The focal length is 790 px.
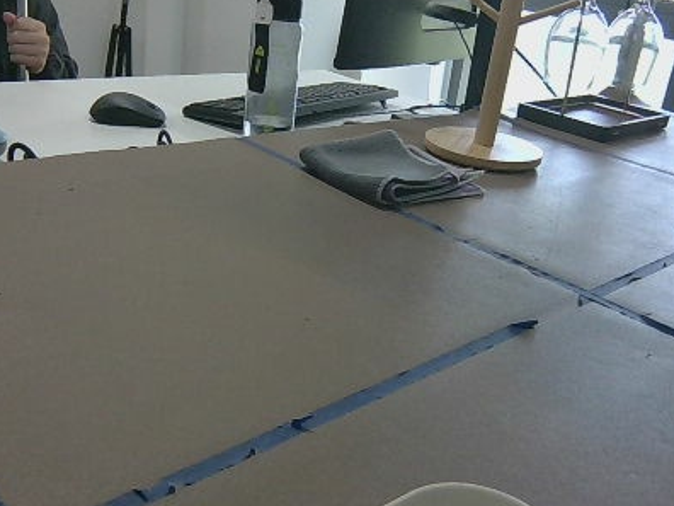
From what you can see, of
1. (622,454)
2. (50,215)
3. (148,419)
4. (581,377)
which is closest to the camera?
(148,419)

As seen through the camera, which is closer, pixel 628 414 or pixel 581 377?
pixel 628 414

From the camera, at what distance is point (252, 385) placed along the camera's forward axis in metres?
0.385

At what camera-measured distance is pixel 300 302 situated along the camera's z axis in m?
0.477

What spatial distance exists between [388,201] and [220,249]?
0.175 m

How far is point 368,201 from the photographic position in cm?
66.0

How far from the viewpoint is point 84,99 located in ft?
4.197

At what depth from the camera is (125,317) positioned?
0.431 metres

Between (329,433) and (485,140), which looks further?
(485,140)

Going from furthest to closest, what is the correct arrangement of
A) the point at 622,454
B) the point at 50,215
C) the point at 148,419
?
the point at 50,215
the point at 622,454
the point at 148,419

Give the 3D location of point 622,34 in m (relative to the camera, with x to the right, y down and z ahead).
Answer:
(0.415, -0.317, 1.154)

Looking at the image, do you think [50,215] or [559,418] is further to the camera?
[50,215]

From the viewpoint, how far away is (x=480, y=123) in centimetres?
83.7

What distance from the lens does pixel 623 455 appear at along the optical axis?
1.213ft

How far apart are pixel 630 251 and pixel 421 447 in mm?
357

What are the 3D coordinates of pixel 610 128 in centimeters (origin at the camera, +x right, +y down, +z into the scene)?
(34.3, -15.6, 99.4)

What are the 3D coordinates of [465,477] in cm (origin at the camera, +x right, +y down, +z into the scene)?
(5.6, 9.7, 34.0)

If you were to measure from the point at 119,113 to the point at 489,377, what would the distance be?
0.884 m

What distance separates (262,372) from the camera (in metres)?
0.398

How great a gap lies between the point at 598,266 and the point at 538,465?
0.277m

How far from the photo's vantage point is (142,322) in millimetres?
428

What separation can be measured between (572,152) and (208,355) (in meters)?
0.646

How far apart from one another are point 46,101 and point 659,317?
101.5cm
